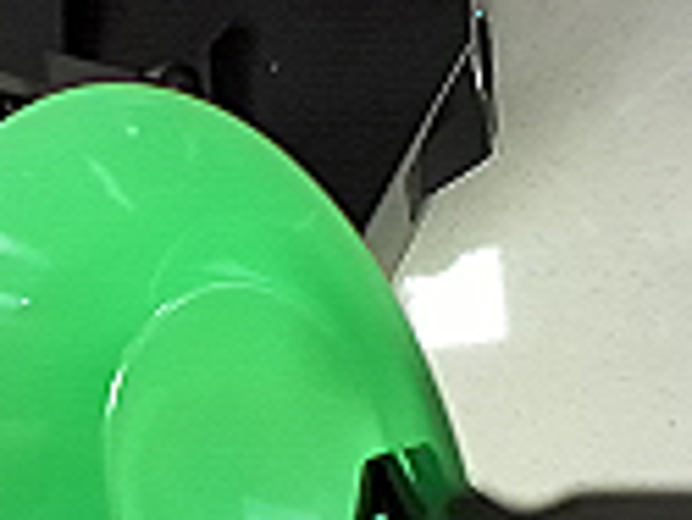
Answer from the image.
How far into the scene is pixel column 534, row 329, counting from the camera in cm? Format: JSON -> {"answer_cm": 72.1}
How far into the scene is pixel column 19, row 307, counting from the camera in cm? Format: JSON -> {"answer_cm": 18.0}
How far into the scene is pixel column 550, row 118, counting from the camera in cm? Format: JSON -> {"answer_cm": 69.9}
How far into the scene is pixel column 113, row 179, counting from the camera in cm? Format: JSON -> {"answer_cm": 16.6}
How far into the scene is pixel column 539, row 390, counting from the camera in cm? Format: JSON -> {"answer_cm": 71.7}
How far into the scene is pixel column 52, row 113, counting from the camera in cm? Format: JSON -> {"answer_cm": 15.5}
Estimate how far from the lens pixel column 506, row 174 is. Use cm. Format: JSON -> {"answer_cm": 72.1}
Next, the distance between pixel column 19, row 307 and pixel column 52, row 113. Use cm. Format: JSON -> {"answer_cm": 7.4}
